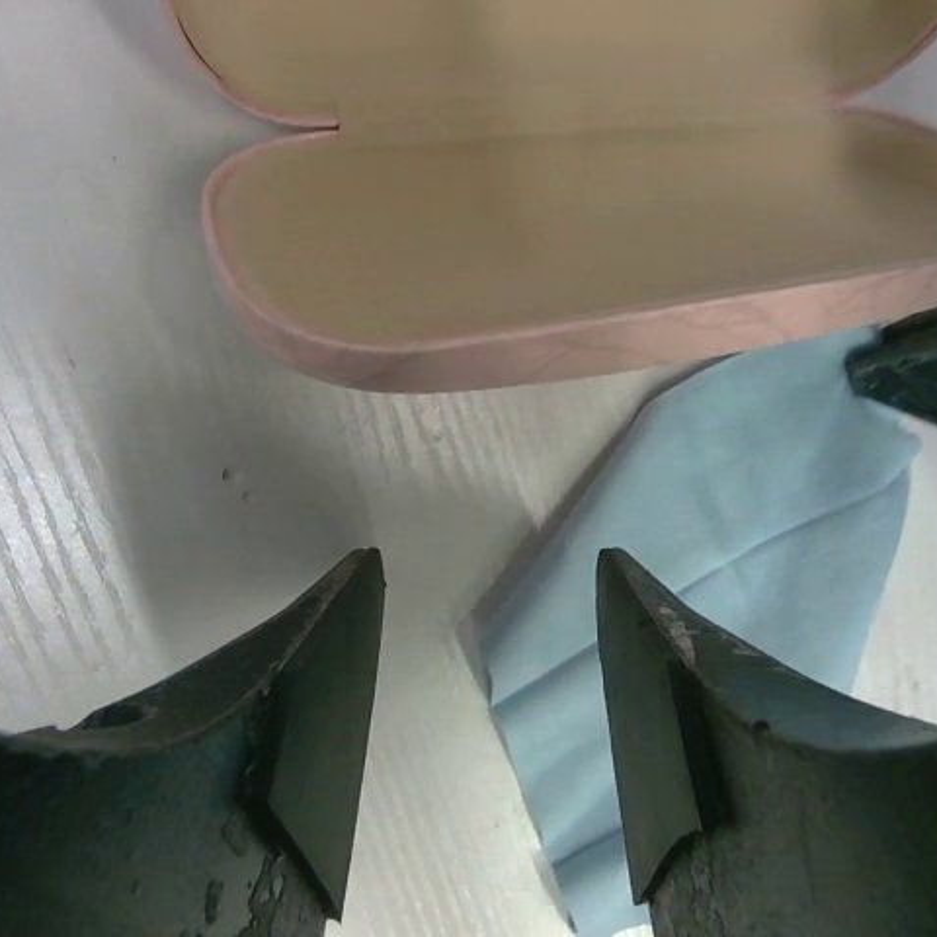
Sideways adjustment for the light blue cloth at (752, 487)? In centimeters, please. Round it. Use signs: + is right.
+7
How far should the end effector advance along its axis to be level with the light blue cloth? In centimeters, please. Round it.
3
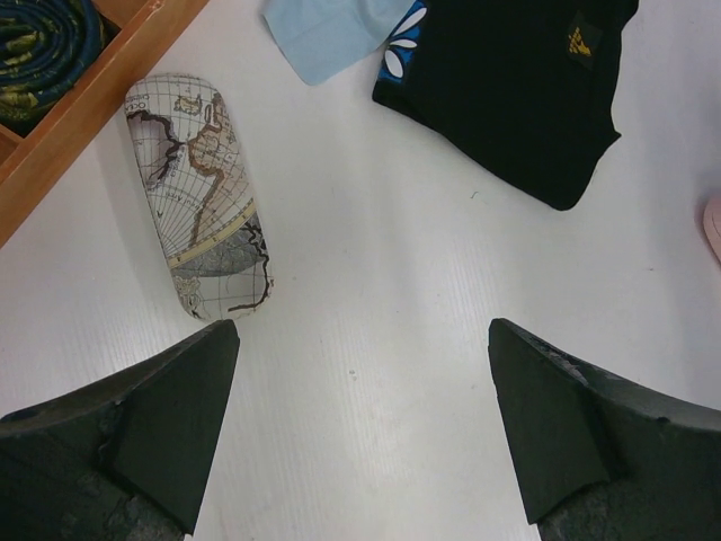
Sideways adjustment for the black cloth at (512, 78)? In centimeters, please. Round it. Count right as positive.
+12
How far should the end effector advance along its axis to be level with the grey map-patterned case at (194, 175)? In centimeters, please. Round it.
13
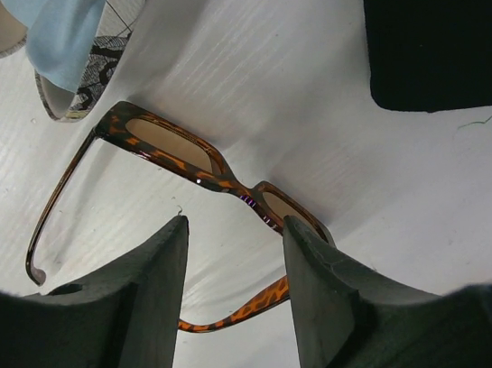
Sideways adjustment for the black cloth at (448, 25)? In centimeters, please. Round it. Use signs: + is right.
+9
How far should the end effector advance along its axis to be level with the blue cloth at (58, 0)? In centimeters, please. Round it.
5
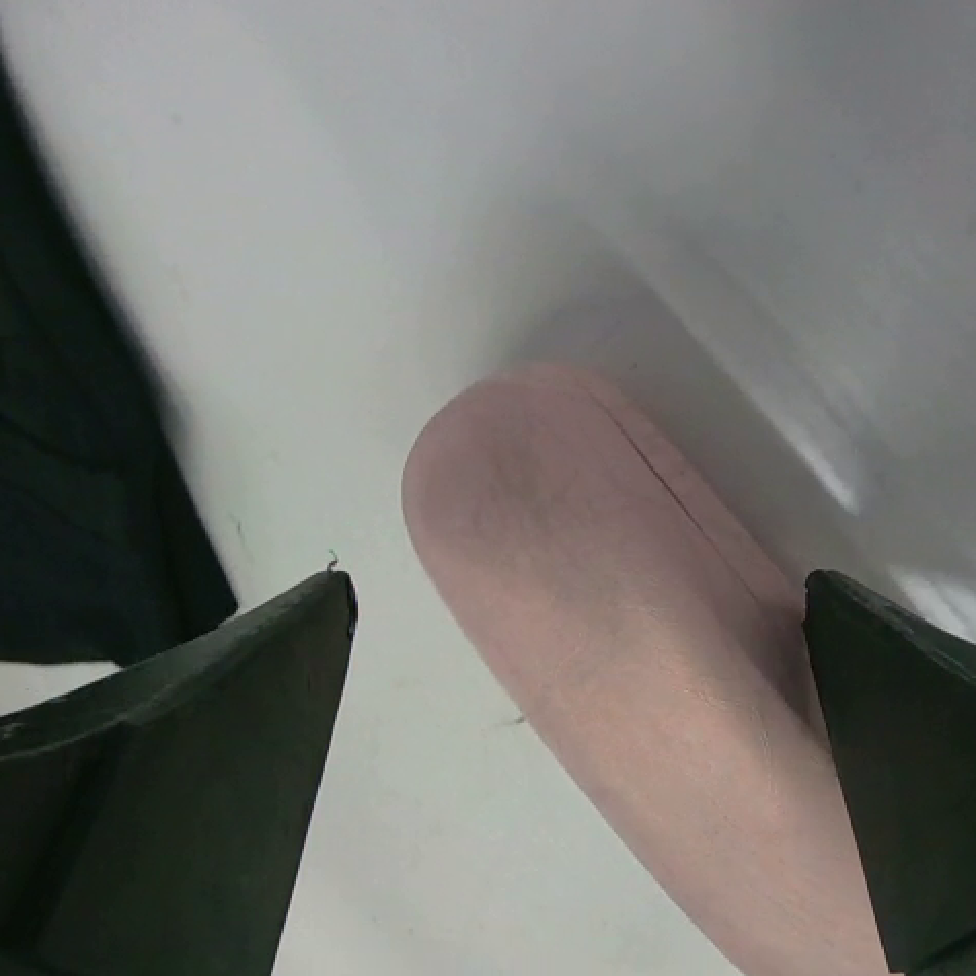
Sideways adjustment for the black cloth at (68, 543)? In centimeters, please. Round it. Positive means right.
-18
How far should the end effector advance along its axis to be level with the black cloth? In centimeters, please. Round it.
9
